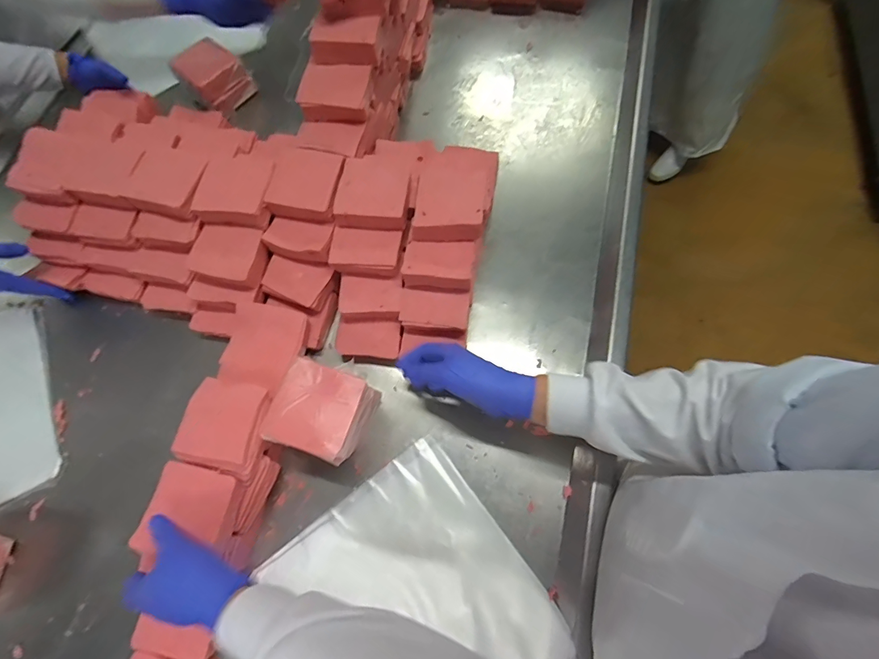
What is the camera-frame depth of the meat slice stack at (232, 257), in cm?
56.1
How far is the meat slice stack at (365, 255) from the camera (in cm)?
55.1
